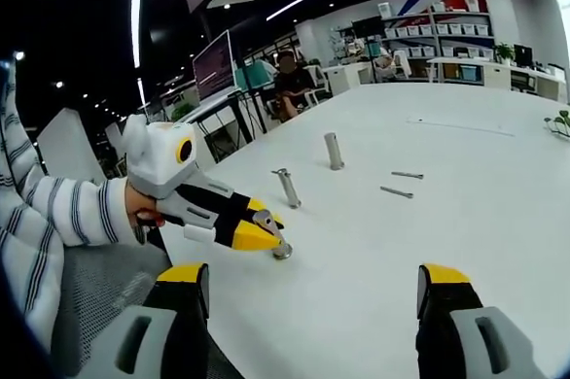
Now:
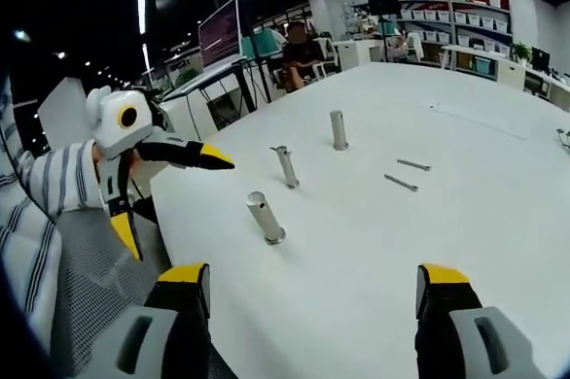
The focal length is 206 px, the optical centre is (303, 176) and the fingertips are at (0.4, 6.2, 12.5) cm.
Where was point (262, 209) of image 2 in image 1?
[268, 225]
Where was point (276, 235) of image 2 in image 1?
[283, 251]
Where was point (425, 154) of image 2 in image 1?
[417, 163]
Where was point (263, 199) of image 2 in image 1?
[269, 216]
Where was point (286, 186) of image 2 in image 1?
[289, 206]
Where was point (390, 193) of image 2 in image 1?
[387, 204]
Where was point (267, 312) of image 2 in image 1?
[276, 322]
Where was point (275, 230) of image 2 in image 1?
[282, 247]
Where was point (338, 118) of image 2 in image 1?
[332, 139]
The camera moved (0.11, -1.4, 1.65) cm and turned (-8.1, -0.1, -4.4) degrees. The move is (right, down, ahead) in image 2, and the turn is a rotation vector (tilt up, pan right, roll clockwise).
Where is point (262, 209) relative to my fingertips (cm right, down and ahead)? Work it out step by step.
Match in image 1: (268, 225)
Lens distortion: small
Without the rotation = (268, 225) rotated by (8.1, 0.1, 4.4) degrees = (267, 192)
Parallax in y = 192 - 209 = -17 px
Pixels from centre = 192 - 176 = 16 px
Depth = (focal length * move down - pixels from centre * move ahead) / parallax = (206 * (-1.4) - 16 * 1.65) / (-17) = (-288.4 - 26.4) / (-17) = -314.8 / (-17) = 18.5 cm
Right of the camera = (x - centre x) * depth / focal length = (262 - 303) * 18.5 / 206 = -3.7 cm
Down from the camera = (y - centre y) * depth / focal length = (209 - 176) * 18.5 / 206 = 3.0 cm
From the fingertips = (right, down, depth) - fingertips = (-3.7, 3.0, 18.5) - (0.4, 6.2, 12.5) = (-4.1, -3.2, 6.0) cm
Between the fingers? no
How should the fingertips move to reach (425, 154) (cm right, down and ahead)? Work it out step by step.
Match in image 1: (417, 163)
Lens distortion: too large to triangulate
Estimated depth ~ 28.6 cm
Right of the camera ~ 19.5 cm
Down from the camera ~ -3.6 cm
From the fingertips = (right, down, depth) - fingertips = (19.5, -3.6, 28.6) - (0.4, 6.2, 12.5) = (19.1, -9.8, 16.1) cm
Between the fingers? no
